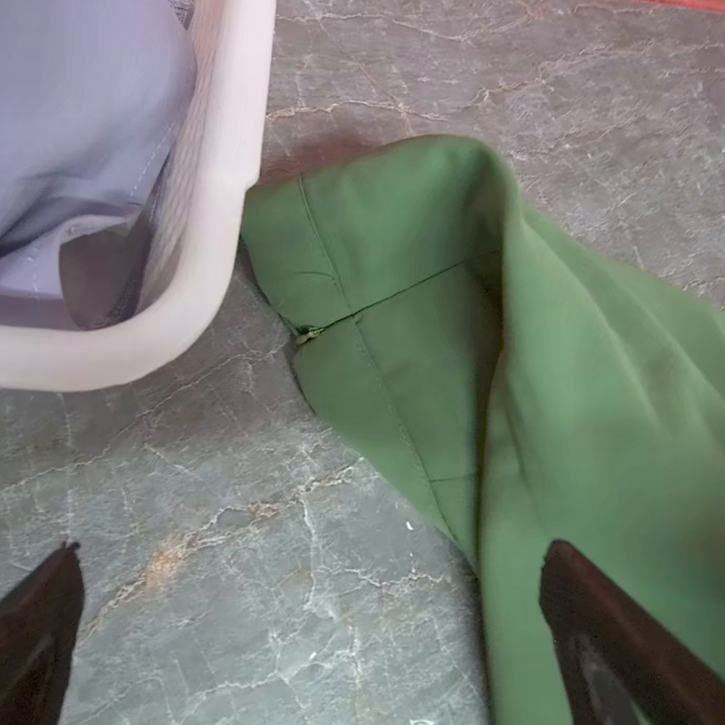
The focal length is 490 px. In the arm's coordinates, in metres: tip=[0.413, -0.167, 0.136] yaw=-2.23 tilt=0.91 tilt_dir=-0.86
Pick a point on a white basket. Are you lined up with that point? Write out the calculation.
White basket: pixel (190, 237)
Where the gripper would land if it went straight down: (240, 545)
Error right in the picture ≈ -0.030 m
Error up in the picture ≈ 0.076 m
Picture right, in the arm's axes = (cos(yaw), sin(yaw)) = (cos(-2.23), sin(-2.23)) = (-0.612, -0.790)
Picture up, in the arm's axes = (-sin(yaw), cos(yaw)) = (0.790, -0.612)
Move = error right × picture right + error up × picture up = -0.030 × (-0.612, -0.790) + 0.076 × (0.790, -0.612) = (0.078, -0.023) m
Goal = tip + move = (0.413, -0.167) + (0.078, -0.023) = (0.491, -0.190) m
Distance to move = √(0.078² + (-0.023)²) = 0.081 m
Lined up (within 0.02 m)? 0.081 ≥ 0.02, so no
